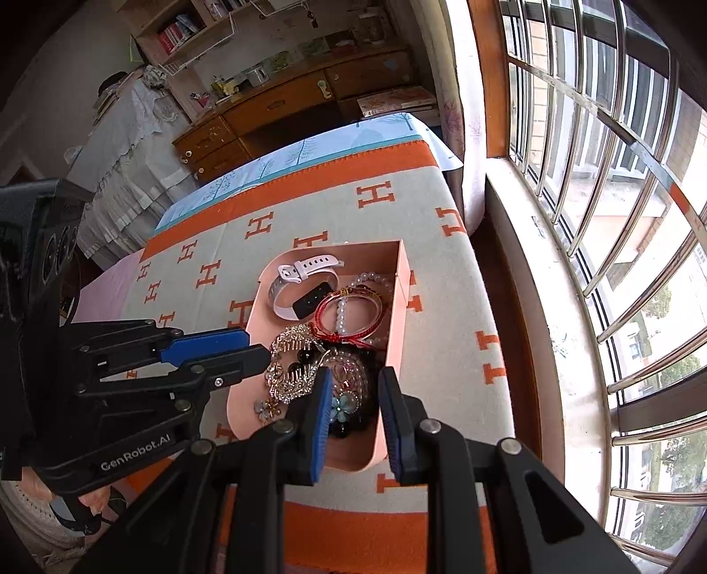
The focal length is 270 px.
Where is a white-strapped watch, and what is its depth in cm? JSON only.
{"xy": [298, 272], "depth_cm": 22.0}
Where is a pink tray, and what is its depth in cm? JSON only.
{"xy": [359, 451], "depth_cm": 18.7}
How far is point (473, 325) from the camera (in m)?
0.21
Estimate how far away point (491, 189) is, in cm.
75.1
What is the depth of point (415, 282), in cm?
24.8
